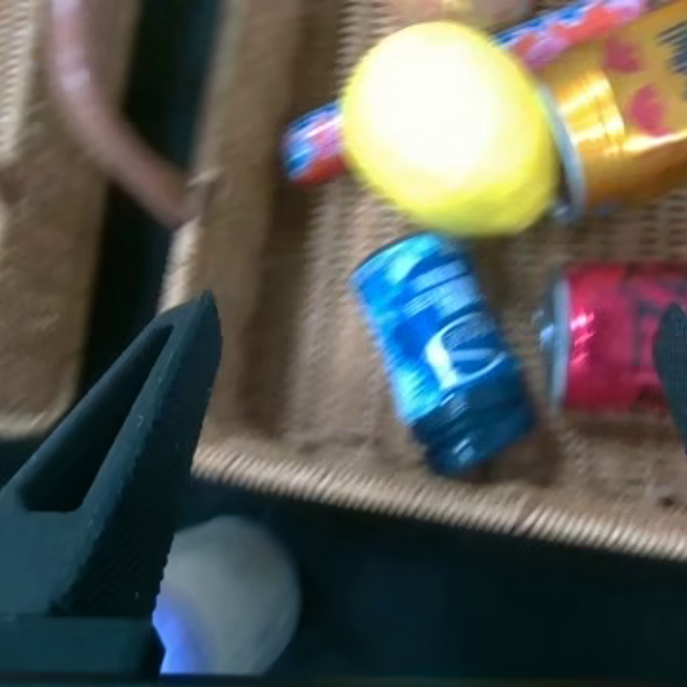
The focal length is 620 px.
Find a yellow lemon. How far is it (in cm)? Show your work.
Position in the image: (447, 134)
Endpoints: (364, 58), (546, 209)
Span in the image = sqrt((546 - 364)^2 + (209 - 58)^2) = 236 px
Physical span ≈ 8.3 cm
Distance from the camera = focal length * physical span / span in the image = 620 * 8.3 / 236 = 21.8 cm
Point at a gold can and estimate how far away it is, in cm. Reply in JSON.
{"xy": [686, 92], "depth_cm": 20.8}
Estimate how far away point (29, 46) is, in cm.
24.1
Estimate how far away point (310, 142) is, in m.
0.264
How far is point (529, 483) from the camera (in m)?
0.259
